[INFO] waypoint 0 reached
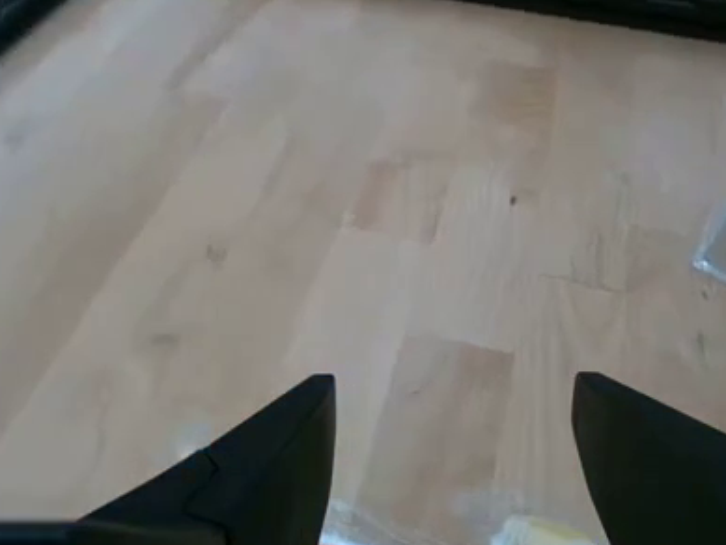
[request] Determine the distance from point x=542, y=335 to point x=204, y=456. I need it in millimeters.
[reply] 213
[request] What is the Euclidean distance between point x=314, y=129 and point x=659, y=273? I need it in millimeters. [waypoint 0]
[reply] 200
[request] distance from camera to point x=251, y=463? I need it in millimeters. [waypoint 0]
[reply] 71
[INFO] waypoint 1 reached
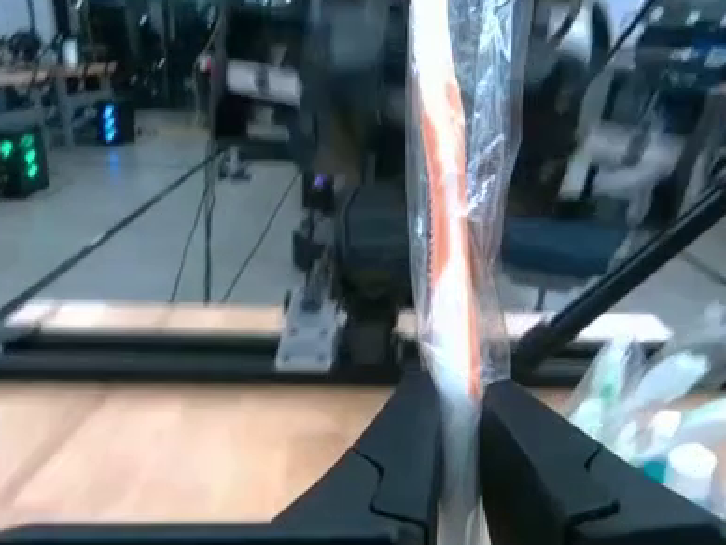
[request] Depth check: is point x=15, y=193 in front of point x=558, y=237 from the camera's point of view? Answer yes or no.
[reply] no
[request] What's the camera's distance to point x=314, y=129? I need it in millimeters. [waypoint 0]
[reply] 350
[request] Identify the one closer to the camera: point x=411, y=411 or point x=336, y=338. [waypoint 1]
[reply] point x=411, y=411
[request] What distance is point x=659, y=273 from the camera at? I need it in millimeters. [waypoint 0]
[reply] 282
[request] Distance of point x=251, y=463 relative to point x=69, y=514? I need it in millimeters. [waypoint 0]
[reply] 187
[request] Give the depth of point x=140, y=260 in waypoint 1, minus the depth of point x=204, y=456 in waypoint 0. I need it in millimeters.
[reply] 3271
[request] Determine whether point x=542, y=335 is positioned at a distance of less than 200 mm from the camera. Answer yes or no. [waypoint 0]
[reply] no
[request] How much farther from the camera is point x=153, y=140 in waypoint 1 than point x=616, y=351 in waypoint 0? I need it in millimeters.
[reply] 5305
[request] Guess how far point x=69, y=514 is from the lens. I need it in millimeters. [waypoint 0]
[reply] 220
